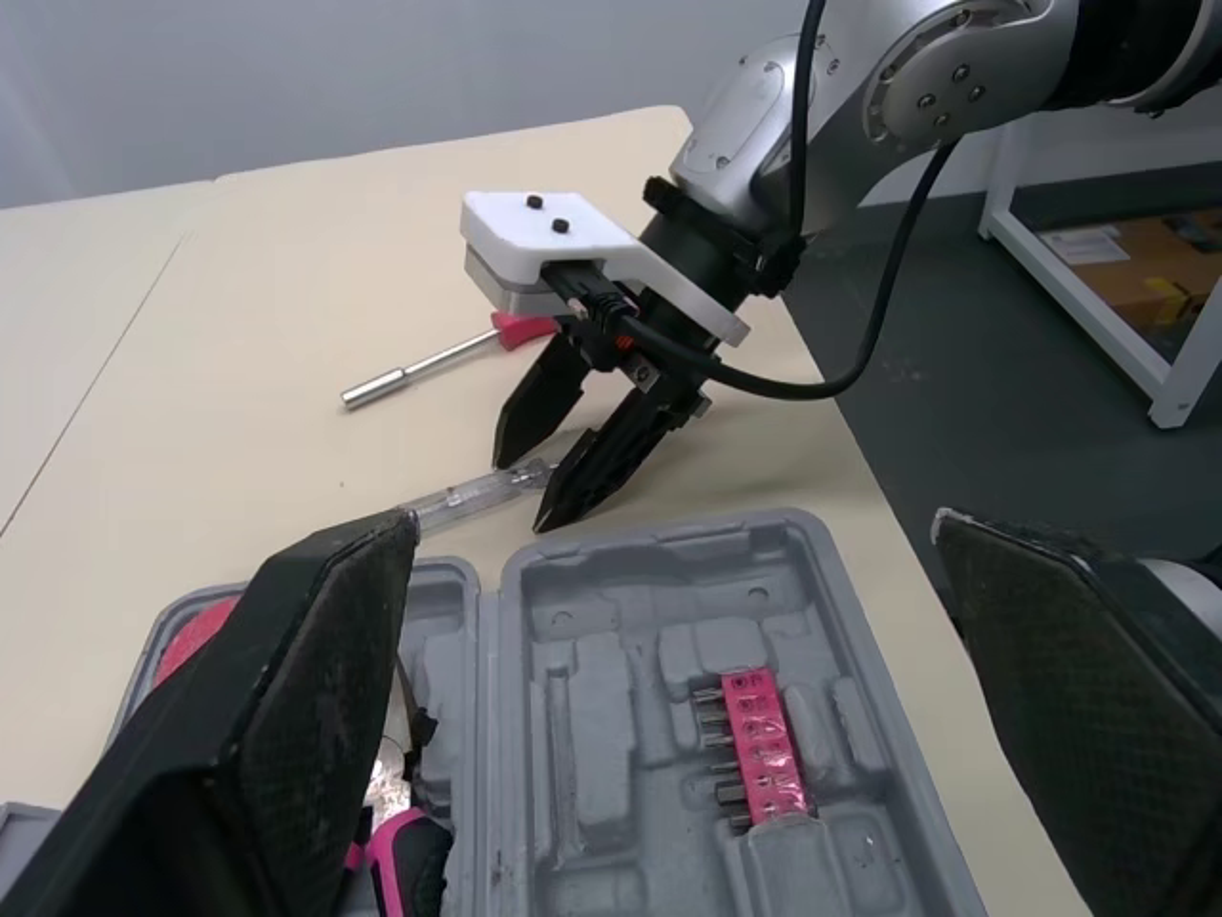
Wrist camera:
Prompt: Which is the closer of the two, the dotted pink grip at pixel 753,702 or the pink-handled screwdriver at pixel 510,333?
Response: The dotted pink grip.

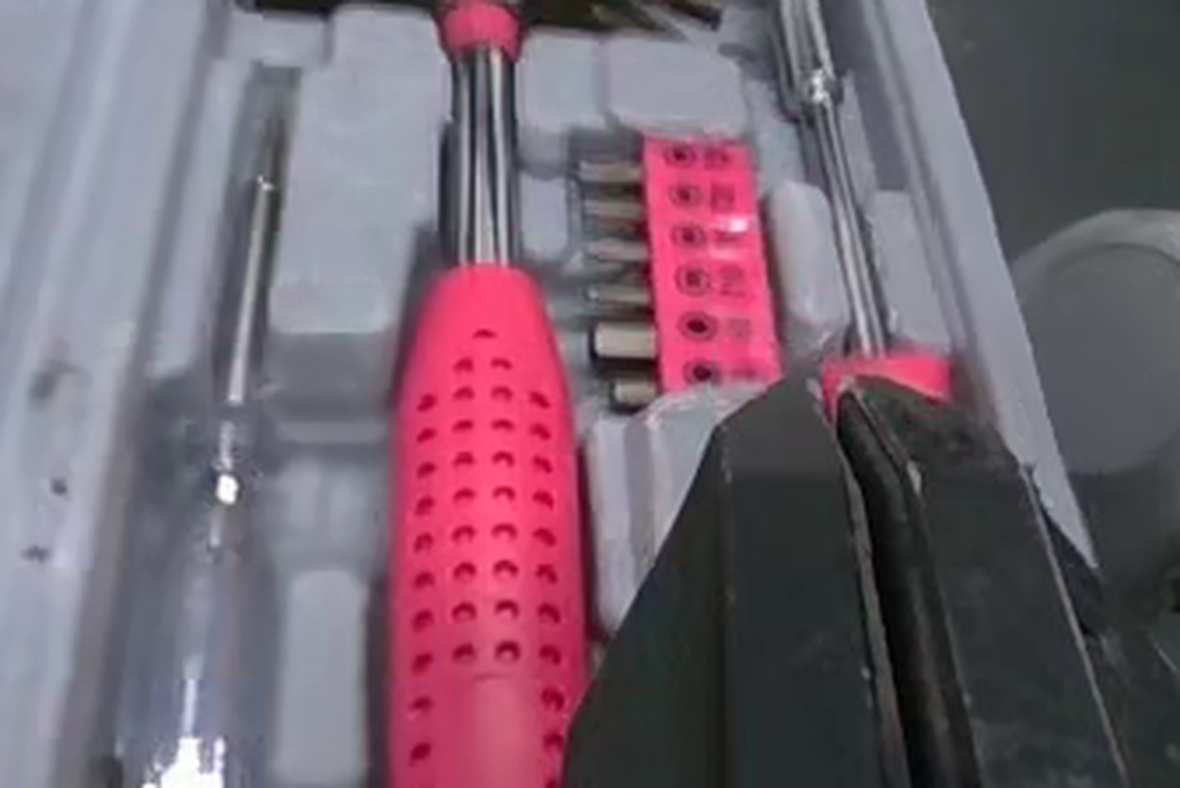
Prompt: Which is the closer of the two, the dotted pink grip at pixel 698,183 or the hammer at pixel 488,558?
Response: The hammer.

